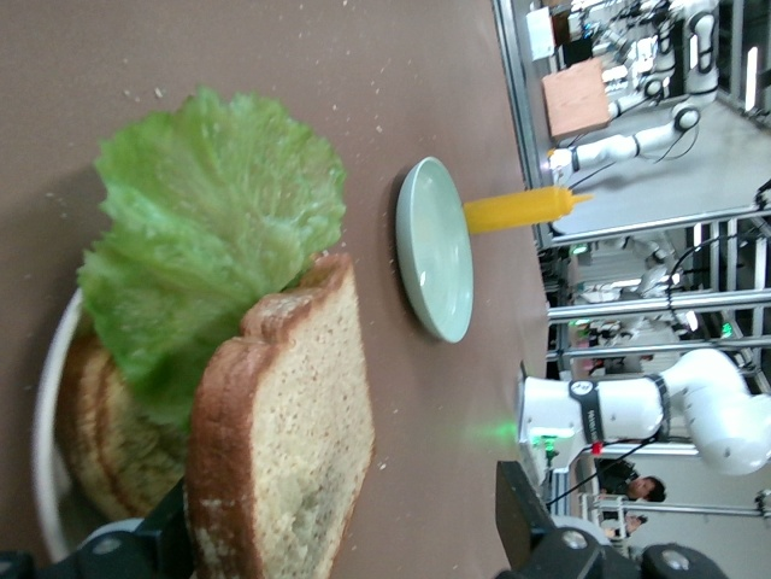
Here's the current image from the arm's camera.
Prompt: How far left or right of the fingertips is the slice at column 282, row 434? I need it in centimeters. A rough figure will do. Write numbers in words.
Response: left by two centimetres

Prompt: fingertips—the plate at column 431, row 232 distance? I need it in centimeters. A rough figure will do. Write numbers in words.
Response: forty centimetres

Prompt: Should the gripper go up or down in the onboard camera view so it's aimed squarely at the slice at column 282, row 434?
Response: up

